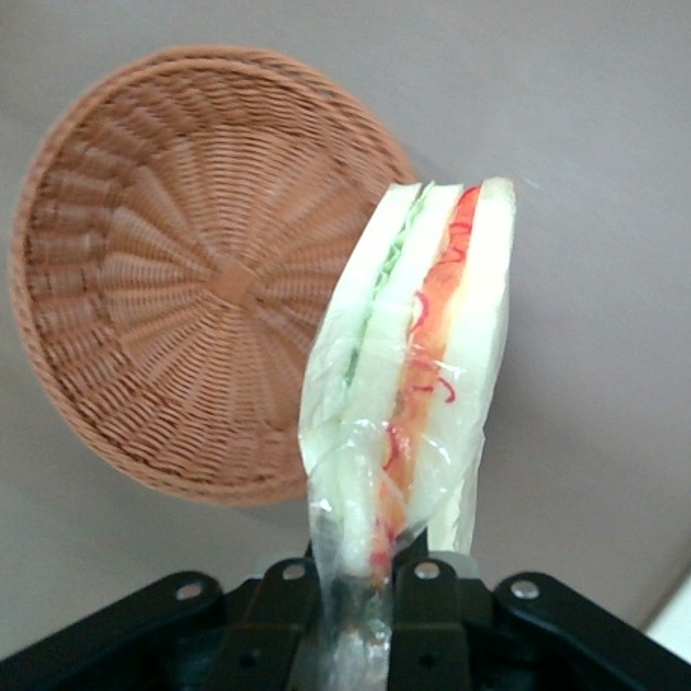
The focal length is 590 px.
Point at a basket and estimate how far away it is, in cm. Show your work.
Pixel: (178, 346)
Endpoints: (117, 467), (266, 51)
Apparent span = √((266 − 117)² + (467 − 51)²) = 442 px
Actual span ≈ 28.8 cm
Depth = focal length × actual span / apparent span = 590 × 28.8 / 442 = 38.4 cm
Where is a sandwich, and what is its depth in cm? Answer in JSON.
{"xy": [415, 376], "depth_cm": 14.7}
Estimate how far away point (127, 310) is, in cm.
42.9
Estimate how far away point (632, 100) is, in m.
0.375
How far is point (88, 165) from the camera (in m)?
0.391
